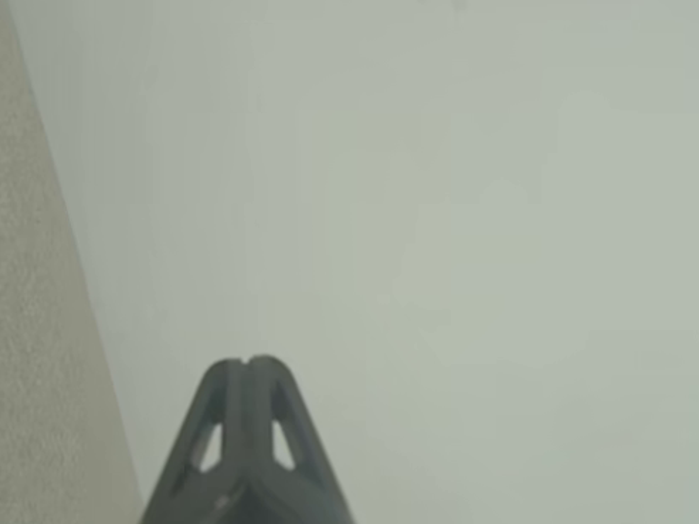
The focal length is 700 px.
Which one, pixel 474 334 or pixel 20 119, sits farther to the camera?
pixel 474 334

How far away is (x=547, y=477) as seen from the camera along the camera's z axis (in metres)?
0.829

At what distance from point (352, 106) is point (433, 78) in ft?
0.226

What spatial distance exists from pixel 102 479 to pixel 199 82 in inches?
13.07

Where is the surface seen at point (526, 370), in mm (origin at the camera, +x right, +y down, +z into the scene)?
(184, 113, 750)

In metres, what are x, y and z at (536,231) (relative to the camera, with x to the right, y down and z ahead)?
(0.171, -0.029, 0.673)

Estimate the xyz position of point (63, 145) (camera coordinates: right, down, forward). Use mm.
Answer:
(-248, -103, 589)

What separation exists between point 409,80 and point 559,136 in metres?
0.142

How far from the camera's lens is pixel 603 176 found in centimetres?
65.2

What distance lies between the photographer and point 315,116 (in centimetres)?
60.1

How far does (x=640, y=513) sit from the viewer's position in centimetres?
86.9

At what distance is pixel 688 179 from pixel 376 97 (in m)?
0.293

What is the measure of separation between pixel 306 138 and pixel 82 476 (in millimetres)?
349

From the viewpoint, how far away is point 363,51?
58.1 cm

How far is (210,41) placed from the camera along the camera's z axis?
0.565 metres

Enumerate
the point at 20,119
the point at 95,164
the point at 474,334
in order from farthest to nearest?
the point at 474,334, the point at 95,164, the point at 20,119

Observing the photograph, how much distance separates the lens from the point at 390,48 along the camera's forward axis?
582 millimetres

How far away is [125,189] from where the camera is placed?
2.018 ft

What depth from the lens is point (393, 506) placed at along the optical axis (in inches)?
32.83

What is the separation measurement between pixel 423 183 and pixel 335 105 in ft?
0.350

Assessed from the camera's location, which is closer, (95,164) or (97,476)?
(97,476)

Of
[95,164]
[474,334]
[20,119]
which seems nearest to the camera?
[20,119]
